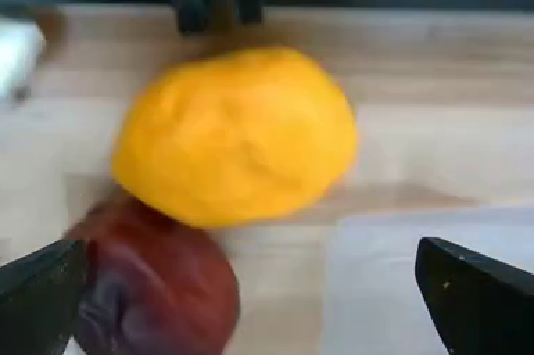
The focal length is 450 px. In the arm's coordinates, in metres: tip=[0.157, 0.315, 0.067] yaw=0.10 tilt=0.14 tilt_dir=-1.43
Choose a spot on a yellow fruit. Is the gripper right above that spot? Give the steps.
Yellow fruit: at (237, 143)
Going straight down, the gripper lands at: (250, 210)
Gap right in the image ≈ -0.004 m
Gap up in the image ≈ 0.021 m
Image right, in the arm's axes = (cos(yaw), sin(yaw)) = (cos(0.10), sin(0.10)) = (0.995, 0.100)
Image up, in the arm's axes = (-sin(yaw), cos(yaw)) = (-0.100, 0.995)
Move = gap right * image right + gap up * image up = -0.004 * (0.995, 0.100) + 0.021 * (-0.100, 0.995) = (-0.006, 0.020) m
New position = tip + move = (0.157, 0.315) + (-0.006, 0.020) = (0.151, 0.335) m
Distance to move = sqrt((-0.006)^2 + 0.020^2) = 0.021 m
Lined up (within 0.02 m)? 0.021 >= 0.02, so no
